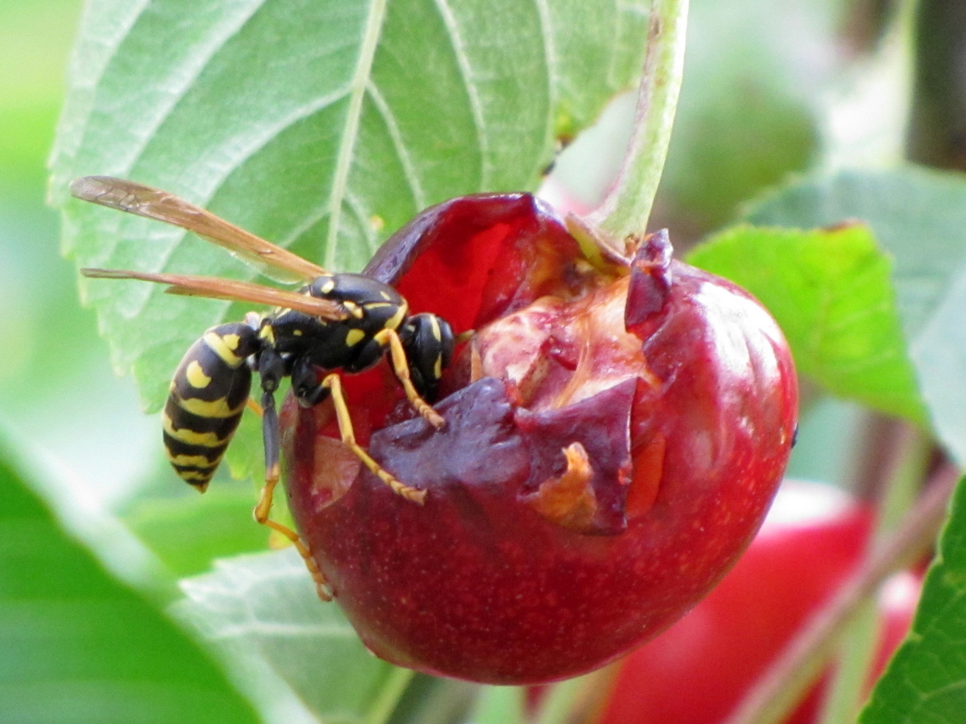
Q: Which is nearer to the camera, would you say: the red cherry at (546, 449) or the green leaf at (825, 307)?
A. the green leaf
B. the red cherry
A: B
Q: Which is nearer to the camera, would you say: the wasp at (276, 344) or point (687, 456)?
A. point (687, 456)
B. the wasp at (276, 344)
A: A
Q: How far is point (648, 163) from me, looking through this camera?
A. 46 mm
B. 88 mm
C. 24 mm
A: B
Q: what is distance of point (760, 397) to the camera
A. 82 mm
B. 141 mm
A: A
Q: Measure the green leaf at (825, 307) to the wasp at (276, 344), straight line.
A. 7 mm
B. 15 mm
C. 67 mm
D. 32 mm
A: D
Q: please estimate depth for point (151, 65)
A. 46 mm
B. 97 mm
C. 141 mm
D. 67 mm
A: B
